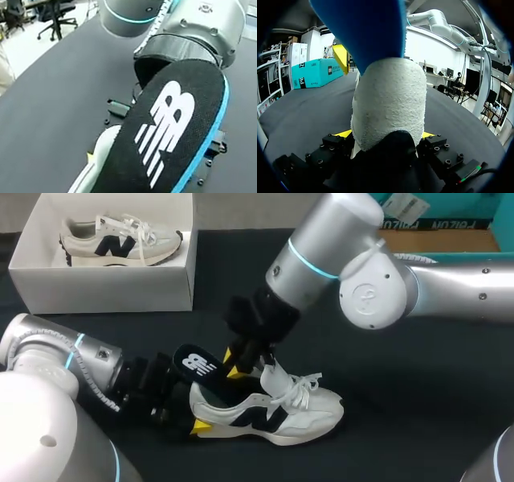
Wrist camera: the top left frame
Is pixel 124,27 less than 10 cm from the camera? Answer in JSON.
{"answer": false}
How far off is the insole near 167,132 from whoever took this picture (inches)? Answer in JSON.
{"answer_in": 3.8}
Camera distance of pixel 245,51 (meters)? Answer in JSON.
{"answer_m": 0.449}
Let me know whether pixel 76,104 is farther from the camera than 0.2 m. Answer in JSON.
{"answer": true}
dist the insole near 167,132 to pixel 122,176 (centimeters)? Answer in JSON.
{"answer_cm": 3.8}
